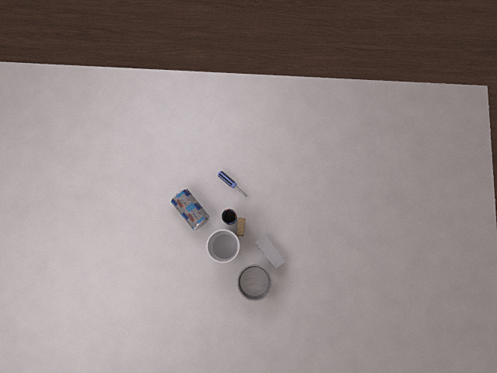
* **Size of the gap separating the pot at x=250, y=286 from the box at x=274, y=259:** 2.3 cm
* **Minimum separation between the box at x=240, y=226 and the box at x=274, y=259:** 4.1 cm
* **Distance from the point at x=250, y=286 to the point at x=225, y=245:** 14.9 cm
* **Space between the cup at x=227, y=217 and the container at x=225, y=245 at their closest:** 2.1 cm
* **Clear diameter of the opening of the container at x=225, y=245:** 8.9 cm
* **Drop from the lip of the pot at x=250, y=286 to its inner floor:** 4.9 cm
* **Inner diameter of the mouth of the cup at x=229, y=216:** 4.0 cm
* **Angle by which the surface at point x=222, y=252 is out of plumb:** 90 deg
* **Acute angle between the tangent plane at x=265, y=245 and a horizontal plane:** 1 deg
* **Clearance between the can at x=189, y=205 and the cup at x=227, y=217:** 3.9 cm
